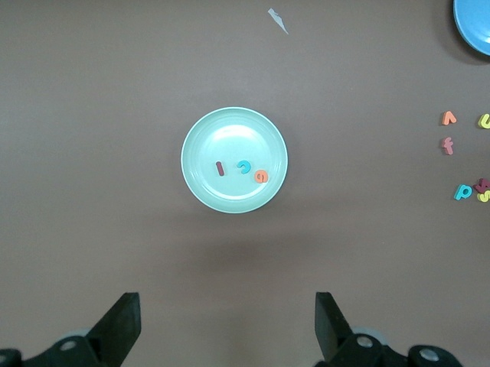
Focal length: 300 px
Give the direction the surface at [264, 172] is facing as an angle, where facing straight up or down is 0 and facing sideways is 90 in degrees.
4 deg.

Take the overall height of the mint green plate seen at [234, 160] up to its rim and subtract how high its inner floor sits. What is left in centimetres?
1.6 cm.

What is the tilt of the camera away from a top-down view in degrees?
8 deg.

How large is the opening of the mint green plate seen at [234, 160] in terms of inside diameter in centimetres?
18.6 cm.

